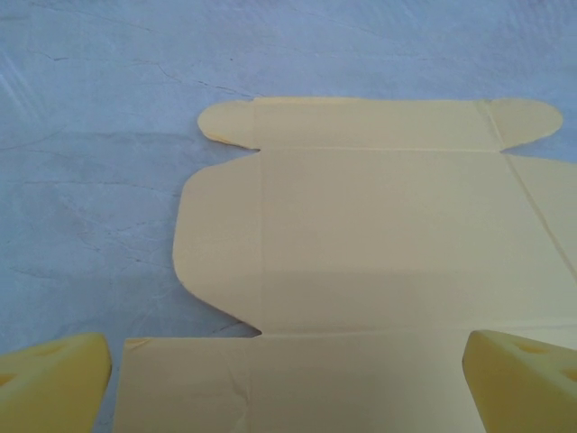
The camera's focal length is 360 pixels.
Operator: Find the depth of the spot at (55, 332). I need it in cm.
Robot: 13.7
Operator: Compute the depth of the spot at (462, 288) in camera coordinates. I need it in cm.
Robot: 15.5
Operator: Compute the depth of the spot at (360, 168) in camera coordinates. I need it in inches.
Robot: 7.5
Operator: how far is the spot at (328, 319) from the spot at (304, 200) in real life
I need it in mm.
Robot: 60
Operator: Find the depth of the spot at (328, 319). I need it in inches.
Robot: 5.7
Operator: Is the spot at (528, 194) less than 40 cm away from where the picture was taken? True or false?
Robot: True
